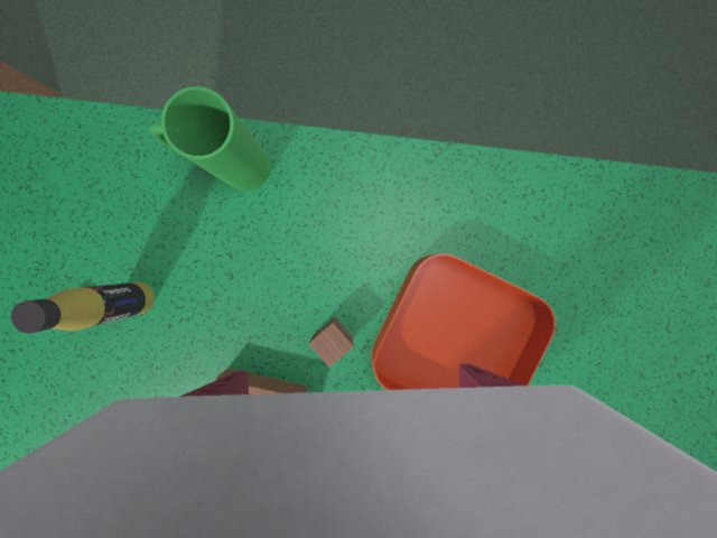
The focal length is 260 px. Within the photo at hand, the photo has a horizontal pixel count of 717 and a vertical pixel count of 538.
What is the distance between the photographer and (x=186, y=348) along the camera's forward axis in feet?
1.184

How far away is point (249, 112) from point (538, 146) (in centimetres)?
116.3

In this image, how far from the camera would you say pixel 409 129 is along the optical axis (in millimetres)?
1041

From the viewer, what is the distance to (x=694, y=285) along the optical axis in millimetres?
377

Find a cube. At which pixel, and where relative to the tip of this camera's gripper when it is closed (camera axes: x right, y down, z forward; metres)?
(332, 341), offset (-0.031, 0.037, 0.202)

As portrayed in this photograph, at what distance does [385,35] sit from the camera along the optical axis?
3.366ft

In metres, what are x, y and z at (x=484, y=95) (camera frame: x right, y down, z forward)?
(0.505, -0.693, 1.044)

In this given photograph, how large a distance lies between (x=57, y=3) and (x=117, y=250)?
142.5 cm

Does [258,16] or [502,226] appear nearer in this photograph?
[502,226]

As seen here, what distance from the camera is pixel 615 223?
37.1 cm

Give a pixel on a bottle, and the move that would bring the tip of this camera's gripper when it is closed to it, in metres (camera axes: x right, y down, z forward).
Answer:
(83, 307), offset (-0.278, -0.014, 0.142)

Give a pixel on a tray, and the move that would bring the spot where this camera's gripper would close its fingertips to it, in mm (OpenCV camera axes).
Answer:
(459, 327), offset (145, 30, 243)

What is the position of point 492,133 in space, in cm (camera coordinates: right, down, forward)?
(53.9, -54.4, 105.0)

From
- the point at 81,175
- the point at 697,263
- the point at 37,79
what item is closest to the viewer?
the point at 81,175

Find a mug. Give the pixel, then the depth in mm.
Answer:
[206,131], 299 mm

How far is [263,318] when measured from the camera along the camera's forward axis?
362 millimetres

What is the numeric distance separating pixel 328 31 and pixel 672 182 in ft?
3.859

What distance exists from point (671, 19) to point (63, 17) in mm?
2390

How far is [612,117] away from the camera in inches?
41.76

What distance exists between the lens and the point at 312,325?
1.196 ft
